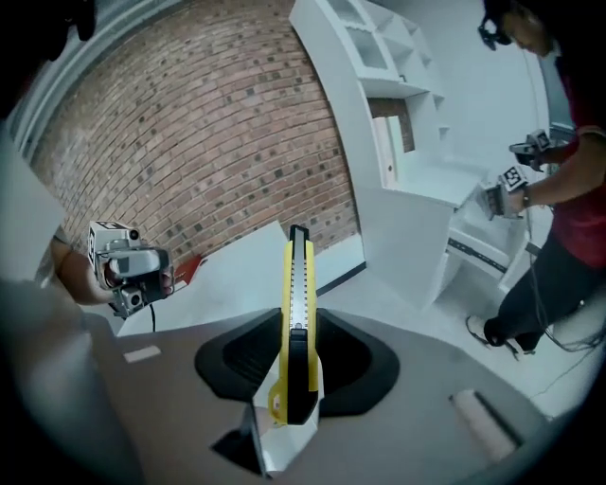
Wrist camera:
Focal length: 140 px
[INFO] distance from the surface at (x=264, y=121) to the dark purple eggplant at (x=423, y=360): Not in this picture
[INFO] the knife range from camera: 10.3 cm
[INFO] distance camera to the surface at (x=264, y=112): 57.0 cm
